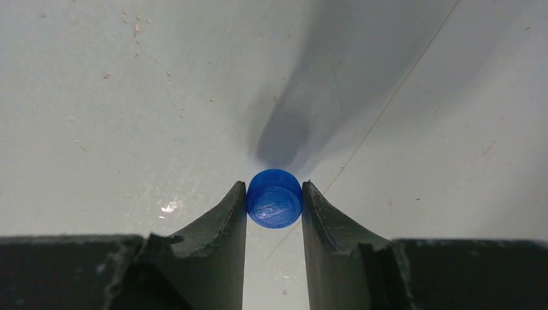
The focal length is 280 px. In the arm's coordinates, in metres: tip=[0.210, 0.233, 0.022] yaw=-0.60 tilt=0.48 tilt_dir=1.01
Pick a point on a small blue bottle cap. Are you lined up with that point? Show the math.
Small blue bottle cap: pixel (274, 192)
Where the gripper would land: (274, 188)
Gap right in the picture ≈ 0.001 m
Gap up in the picture ≈ 0.008 m
Picture right, in the arm's axes = (cos(yaw), sin(yaw)) = (cos(-0.60), sin(-0.60)) = (0.825, -0.565)
Picture up, in the arm's axes = (-sin(yaw), cos(yaw)) = (0.565, 0.825)
Move = gap right × picture right + gap up × picture up = 0.001 × (0.825, -0.565) + 0.008 × (0.565, 0.825) = (0.005, 0.006) m
New position = tip + move = (0.210, 0.233) + (0.005, 0.006) = (0.215, 0.239) m
Distance to move = √(0.005² + 0.006²) = 0.008 m
Lined up (within 0.02 m)? 0.008 < 0.02, so yes
